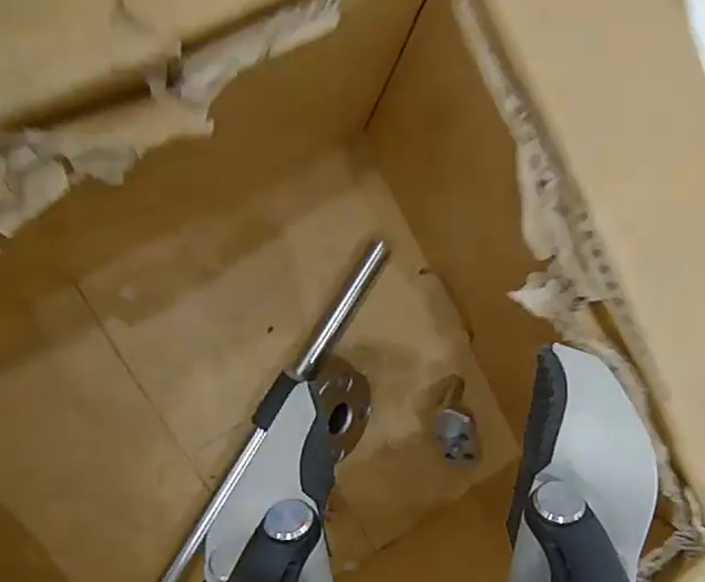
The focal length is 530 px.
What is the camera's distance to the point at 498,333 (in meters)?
0.272

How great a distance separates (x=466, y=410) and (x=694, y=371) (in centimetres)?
14.7

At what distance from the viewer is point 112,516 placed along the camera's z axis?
287 mm

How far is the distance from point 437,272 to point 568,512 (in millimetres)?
247

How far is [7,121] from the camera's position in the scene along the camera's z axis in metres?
0.150

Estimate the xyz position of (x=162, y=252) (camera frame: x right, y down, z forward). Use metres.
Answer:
(-0.101, -0.016, 0.304)

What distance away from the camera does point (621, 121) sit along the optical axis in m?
0.192

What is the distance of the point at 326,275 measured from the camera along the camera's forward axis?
0.313m

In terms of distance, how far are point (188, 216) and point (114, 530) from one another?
168 millimetres

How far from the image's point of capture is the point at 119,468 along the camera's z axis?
290mm

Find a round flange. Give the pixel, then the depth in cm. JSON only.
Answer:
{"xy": [343, 409], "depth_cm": 29.3}

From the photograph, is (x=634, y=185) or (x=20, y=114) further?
(x=634, y=185)

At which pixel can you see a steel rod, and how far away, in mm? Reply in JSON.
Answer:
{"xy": [343, 303], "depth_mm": 301}

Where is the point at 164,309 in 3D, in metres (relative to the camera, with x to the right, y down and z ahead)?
(-0.101, 0.013, 0.301)

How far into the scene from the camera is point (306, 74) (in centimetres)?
20.3

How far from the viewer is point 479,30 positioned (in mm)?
181

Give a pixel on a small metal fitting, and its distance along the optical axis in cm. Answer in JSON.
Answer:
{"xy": [456, 437], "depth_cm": 29.9}

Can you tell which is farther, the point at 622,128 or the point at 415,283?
the point at 415,283

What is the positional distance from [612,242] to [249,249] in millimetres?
195

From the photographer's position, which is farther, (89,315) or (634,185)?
(89,315)
